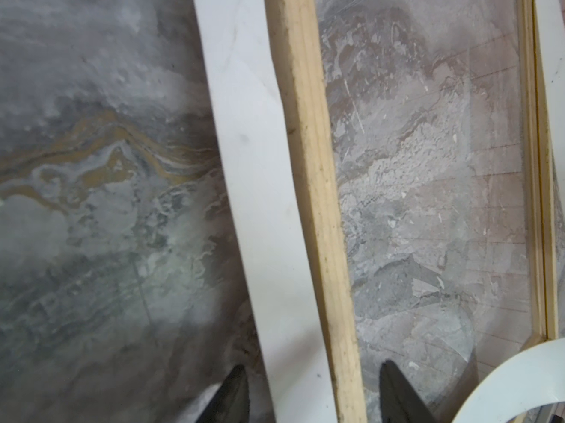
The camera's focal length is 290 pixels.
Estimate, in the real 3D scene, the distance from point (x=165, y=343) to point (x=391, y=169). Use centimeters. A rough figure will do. approximately 13 cm
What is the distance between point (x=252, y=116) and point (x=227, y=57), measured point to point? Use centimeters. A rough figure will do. approximately 2 cm
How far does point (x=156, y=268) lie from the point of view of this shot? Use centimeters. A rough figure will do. approximately 9 cm
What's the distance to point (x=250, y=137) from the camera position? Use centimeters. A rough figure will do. approximately 10 cm
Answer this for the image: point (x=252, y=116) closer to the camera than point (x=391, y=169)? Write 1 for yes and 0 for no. 1
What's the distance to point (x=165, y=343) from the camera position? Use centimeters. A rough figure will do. approximately 10 cm
